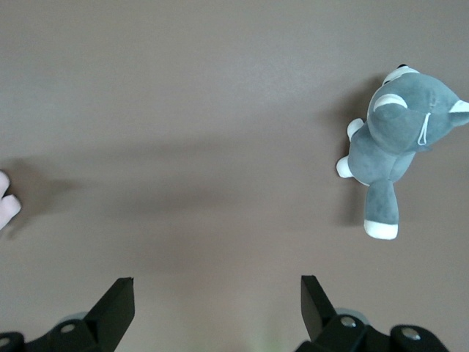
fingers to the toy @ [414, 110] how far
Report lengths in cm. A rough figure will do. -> 36
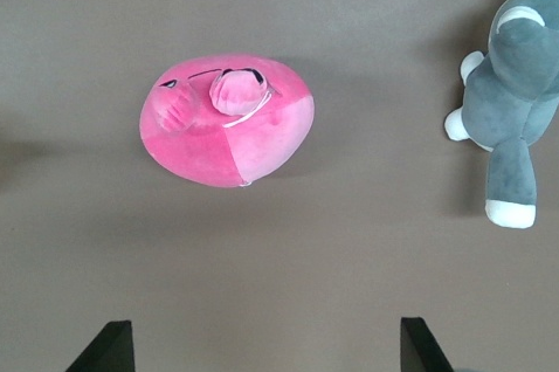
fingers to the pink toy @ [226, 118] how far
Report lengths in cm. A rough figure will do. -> 29
